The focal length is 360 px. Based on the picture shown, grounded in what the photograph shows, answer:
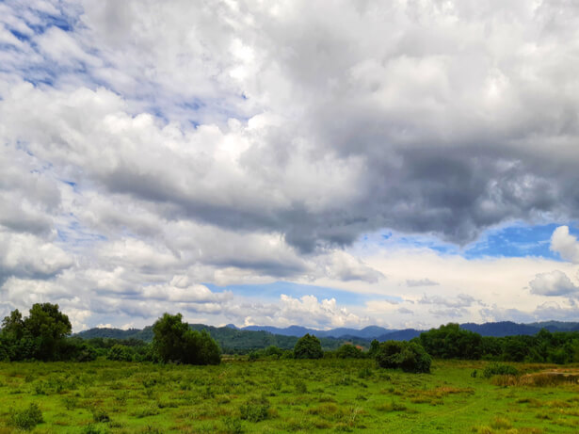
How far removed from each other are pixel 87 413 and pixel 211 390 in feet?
42.3

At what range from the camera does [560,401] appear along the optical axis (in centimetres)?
2831

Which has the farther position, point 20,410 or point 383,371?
point 383,371

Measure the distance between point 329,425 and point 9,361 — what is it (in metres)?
76.6

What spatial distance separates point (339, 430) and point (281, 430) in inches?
128

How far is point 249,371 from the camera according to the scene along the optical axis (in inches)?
2279

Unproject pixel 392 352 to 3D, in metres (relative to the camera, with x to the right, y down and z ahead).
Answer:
(19.11, 25.25, 66.25)

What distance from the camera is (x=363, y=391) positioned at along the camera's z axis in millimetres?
37781

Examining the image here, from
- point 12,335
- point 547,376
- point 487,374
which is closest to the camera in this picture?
point 547,376

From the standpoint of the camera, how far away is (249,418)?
22.8 m

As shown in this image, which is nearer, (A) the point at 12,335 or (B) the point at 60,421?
(B) the point at 60,421

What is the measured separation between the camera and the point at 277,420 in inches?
891

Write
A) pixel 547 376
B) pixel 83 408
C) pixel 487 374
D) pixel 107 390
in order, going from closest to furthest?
pixel 83 408 → pixel 107 390 → pixel 547 376 → pixel 487 374

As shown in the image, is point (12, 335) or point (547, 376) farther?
point (12, 335)

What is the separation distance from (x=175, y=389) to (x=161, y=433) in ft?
64.4

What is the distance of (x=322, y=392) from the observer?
35.5m

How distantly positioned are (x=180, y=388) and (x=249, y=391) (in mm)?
7432

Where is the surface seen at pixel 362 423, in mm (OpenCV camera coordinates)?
(4557, 12795, 22078)

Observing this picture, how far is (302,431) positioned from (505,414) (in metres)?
15.3

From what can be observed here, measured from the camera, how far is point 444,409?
27656 millimetres

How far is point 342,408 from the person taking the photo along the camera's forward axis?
1040 inches

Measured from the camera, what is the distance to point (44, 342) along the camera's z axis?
75938mm

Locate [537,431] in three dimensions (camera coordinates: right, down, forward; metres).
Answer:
(13.26, 11.49, 19.05)
